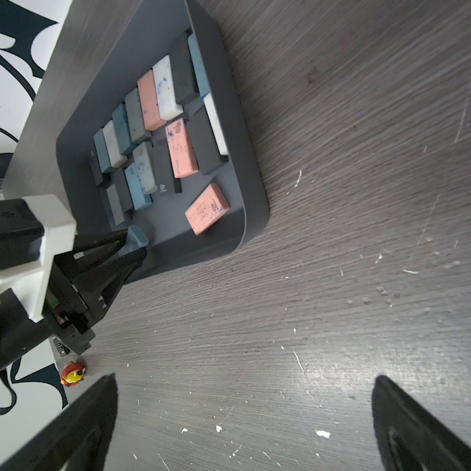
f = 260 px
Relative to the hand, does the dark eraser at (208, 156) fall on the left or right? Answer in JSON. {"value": "left"}
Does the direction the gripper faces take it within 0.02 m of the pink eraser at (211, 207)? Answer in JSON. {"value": false}
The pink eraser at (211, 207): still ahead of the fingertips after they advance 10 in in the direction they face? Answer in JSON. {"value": false}
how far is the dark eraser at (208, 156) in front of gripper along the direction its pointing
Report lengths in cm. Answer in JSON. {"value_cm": 16.9}
